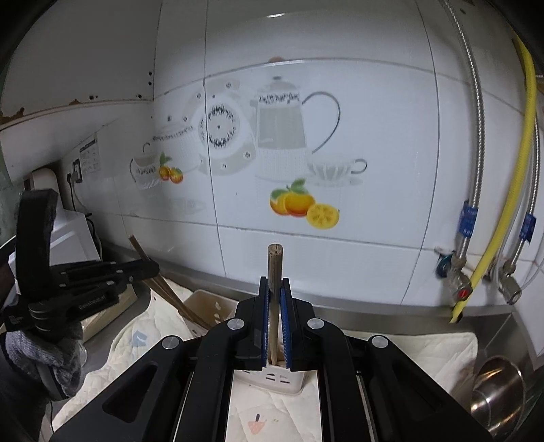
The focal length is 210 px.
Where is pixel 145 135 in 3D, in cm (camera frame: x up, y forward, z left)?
(18.8, 32.7, 24.8)

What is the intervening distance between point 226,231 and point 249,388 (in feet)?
0.911

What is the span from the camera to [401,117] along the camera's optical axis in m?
0.192

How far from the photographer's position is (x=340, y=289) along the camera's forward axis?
322 mm

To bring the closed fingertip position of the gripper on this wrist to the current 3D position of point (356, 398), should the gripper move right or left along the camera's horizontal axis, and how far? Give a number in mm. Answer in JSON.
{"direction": "right", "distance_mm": 22}

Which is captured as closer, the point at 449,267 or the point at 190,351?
the point at 190,351

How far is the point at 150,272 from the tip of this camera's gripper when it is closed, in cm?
14.7

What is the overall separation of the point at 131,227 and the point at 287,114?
1.539 ft

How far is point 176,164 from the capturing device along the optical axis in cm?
33.0

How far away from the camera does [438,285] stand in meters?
0.256

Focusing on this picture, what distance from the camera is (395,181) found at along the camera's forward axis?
22.8cm

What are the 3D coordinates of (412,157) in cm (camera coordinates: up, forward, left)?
(9.2, 20.7, -17.6)

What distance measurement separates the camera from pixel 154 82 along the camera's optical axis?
0.894ft

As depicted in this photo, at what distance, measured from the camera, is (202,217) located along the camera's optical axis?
1.171ft

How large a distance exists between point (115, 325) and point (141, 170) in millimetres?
393

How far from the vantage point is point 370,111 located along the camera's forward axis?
0.203m

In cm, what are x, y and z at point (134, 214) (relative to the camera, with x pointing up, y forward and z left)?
(4.2, 43.3, 33.4)

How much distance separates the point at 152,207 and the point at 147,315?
0.841ft

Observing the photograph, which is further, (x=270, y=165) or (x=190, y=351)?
(x=270, y=165)

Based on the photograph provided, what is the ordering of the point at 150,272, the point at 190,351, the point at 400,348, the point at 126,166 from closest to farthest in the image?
the point at 190,351 < the point at 150,272 < the point at 400,348 < the point at 126,166

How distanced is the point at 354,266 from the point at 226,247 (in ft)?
0.718

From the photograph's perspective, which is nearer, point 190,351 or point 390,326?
point 190,351

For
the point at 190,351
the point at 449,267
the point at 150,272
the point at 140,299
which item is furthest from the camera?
the point at 140,299

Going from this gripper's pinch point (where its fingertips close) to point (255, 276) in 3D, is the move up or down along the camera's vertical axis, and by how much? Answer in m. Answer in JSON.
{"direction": "down", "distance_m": 0.046}

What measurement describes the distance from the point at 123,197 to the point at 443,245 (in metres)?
0.663

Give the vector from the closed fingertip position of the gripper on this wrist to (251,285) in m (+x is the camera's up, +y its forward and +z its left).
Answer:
(-0.062, 0.244, 0.038)

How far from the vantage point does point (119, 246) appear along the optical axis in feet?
1.724
